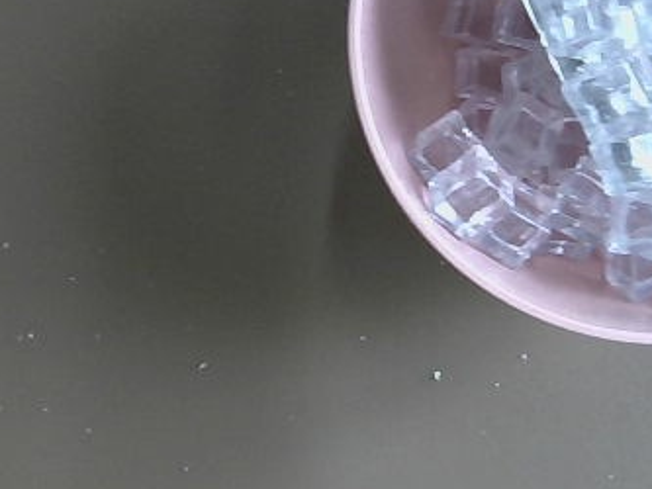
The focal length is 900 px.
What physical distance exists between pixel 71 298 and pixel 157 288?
37mm

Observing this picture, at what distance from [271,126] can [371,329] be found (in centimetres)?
9.6

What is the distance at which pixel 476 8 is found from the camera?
347mm

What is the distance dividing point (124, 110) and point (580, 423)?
234 mm

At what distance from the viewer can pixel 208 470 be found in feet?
1.28

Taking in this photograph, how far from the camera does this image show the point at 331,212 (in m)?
0.39

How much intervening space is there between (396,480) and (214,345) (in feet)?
0.31

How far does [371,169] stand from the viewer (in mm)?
385

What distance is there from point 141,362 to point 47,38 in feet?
0.47

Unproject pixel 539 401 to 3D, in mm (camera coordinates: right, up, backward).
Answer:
(90, -66, -382)

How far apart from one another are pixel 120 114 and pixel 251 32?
0.216ft

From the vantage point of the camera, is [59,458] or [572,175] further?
[59,458]

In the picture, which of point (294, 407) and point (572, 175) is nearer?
point (572, 175)

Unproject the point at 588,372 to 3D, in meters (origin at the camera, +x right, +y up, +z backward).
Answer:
(0.111, -0.054, -0.380)

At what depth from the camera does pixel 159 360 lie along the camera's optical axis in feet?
1.28

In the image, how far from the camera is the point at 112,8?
388 mm

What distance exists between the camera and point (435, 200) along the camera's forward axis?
0.31 meters

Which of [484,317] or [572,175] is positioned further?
[484,317]

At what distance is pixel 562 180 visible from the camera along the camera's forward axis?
323mm

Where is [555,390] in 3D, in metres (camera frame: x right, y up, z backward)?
(0.097, -0.061, -0.381)

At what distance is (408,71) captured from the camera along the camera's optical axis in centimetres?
33.8
